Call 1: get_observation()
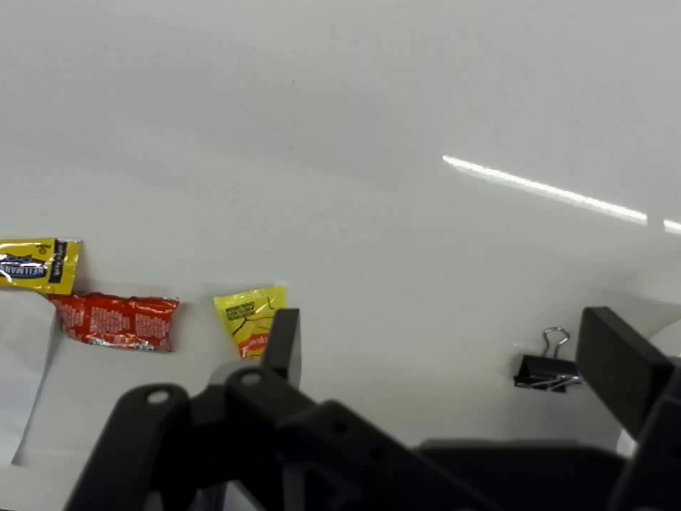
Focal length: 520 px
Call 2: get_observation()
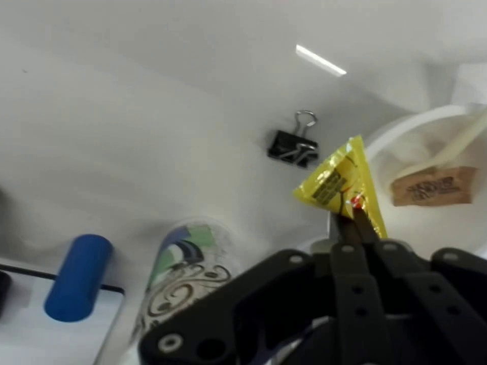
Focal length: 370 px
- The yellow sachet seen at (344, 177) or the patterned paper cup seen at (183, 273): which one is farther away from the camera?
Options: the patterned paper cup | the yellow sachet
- the patterned paper cup
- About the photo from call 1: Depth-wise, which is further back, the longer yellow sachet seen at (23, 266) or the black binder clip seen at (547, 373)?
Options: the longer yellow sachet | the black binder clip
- the black binder clip
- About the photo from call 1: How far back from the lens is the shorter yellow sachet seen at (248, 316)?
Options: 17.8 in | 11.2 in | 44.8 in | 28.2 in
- 11.2 in
